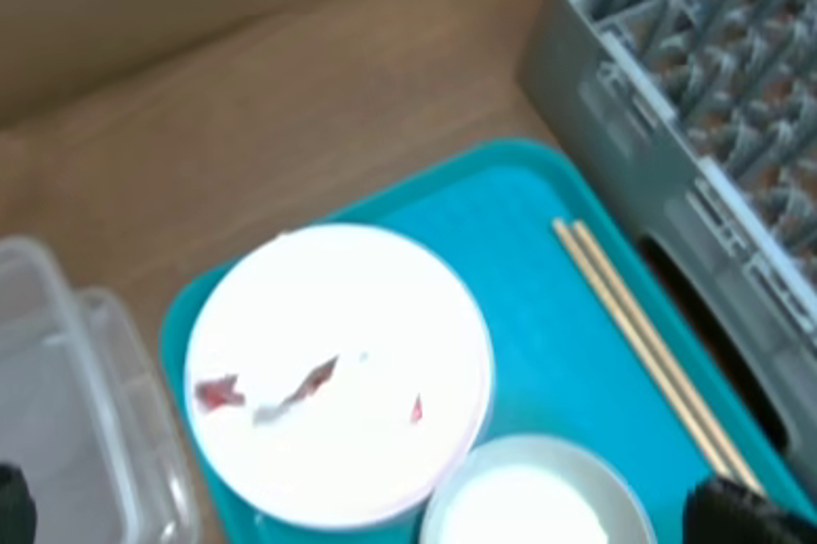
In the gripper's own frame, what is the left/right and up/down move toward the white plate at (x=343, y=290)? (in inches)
0.5 in to the left / 5.6 in down
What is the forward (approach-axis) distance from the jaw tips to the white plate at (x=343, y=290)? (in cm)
32.3 cm
